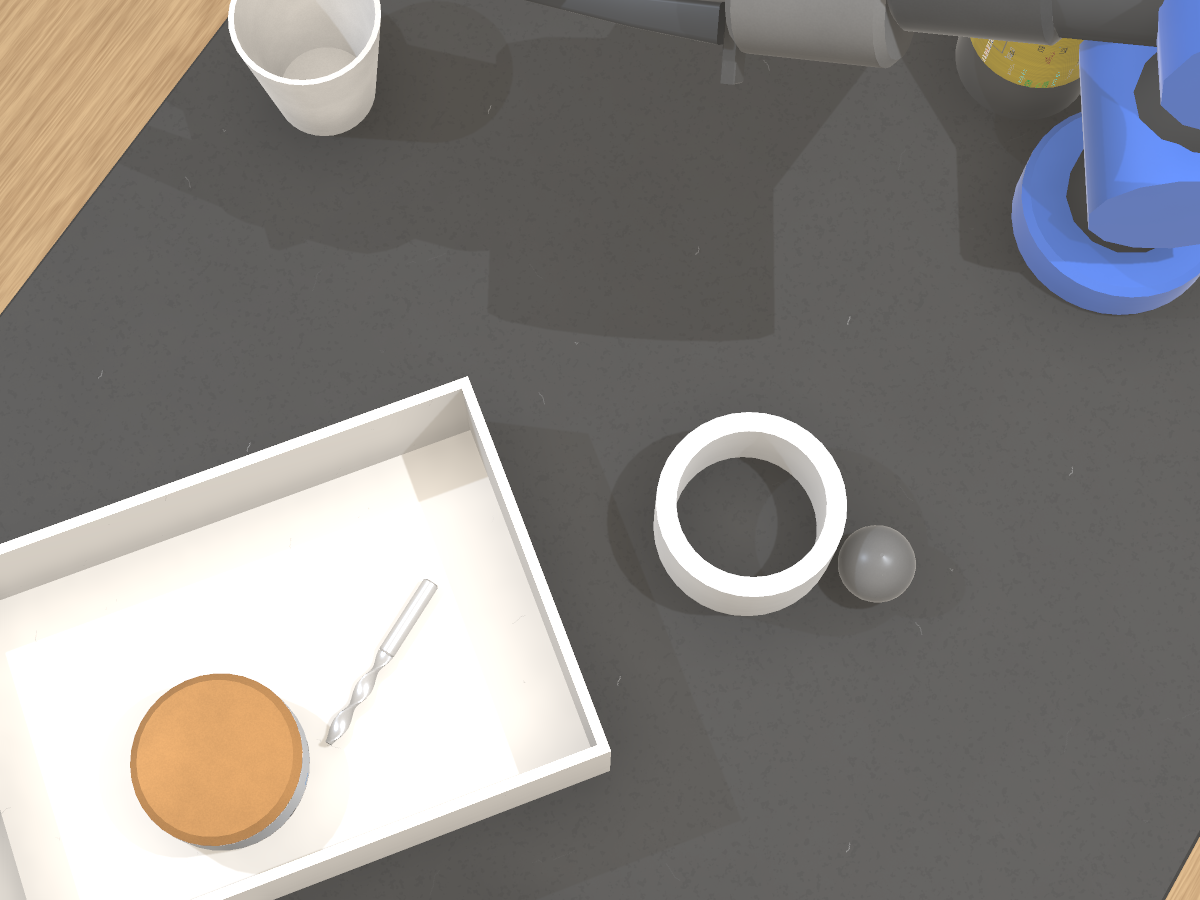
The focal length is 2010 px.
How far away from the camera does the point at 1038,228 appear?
3.506 feet

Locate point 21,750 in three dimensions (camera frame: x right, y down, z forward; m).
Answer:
(-0.295, 0.153, 1.022)

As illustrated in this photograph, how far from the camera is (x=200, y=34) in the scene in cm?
203.6

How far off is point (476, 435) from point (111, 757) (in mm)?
248

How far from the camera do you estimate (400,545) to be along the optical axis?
1052 mm

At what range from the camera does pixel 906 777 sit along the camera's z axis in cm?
102.2

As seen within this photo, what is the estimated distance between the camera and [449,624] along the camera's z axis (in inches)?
40.98

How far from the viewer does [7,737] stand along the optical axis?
3.360 ft

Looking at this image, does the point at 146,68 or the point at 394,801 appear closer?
the point at 394,801

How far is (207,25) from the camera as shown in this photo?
203.8 centimetres

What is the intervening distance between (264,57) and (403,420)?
231 mm

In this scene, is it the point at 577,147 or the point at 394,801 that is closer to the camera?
the point at 394,801

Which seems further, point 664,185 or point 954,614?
point 664,185

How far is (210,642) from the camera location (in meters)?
1.038

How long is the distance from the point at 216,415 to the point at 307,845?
0.234m

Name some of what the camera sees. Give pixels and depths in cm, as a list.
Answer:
- ball [876, 563]: 101.3 cm

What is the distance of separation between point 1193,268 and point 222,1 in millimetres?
1259

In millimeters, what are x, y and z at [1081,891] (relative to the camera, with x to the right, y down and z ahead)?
(242, 221, 1007)
